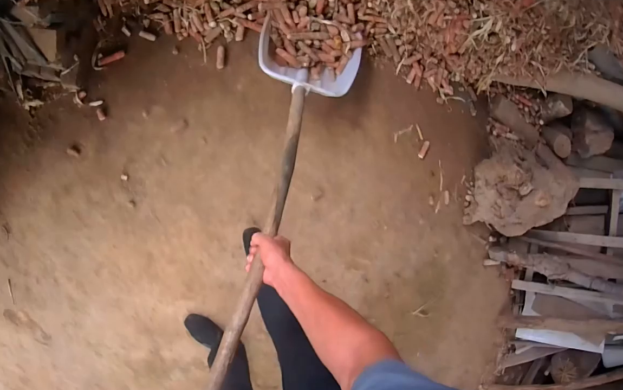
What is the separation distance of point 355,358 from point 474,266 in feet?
4.58

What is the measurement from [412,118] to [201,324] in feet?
4.01

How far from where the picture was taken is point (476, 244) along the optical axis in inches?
61.07

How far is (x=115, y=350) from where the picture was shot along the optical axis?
3.386ft

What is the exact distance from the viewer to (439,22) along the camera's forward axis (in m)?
1.10

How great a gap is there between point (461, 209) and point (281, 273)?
47.50 inches

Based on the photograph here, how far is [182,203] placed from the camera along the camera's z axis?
3.642 feet

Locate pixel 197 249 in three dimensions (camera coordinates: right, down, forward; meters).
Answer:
(-0.400, 0.194, 1.124)

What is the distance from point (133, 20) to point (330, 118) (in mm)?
869

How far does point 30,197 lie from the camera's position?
36.02 inches

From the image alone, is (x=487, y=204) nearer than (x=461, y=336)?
Yes

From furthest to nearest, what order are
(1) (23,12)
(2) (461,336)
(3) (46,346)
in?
1. (2) (461,336)
2. (3) (46,346)
3. (1) (23,12)

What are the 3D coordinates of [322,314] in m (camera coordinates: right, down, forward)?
(0.023, 0.178, 0.483)

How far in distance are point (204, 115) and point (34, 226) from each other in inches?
31.44

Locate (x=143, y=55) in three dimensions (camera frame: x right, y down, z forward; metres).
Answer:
(-0.598, -0.535, 1.049)

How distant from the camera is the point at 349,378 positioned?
39.8 cm

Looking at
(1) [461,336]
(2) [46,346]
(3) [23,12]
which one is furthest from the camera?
(1) [461,336]

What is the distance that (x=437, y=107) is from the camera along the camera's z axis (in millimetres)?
1433

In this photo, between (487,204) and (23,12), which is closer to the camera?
(23,12)

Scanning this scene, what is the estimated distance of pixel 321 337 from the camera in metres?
0.47

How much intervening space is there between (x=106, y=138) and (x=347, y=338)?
106.4cm

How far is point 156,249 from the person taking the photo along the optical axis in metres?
1.09

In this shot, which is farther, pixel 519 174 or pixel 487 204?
pixel 487 204
